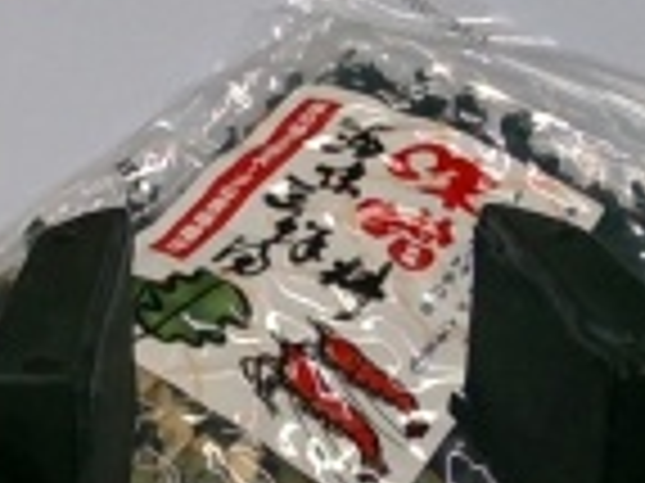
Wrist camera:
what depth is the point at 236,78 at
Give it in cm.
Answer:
32.9 centimeters
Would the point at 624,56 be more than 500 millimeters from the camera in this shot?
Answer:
no
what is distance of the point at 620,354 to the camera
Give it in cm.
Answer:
7.7 centimeters
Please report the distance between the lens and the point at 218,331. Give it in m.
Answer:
0.234 meters
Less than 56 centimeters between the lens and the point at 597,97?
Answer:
yes
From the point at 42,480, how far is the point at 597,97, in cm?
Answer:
27.9 centimeters
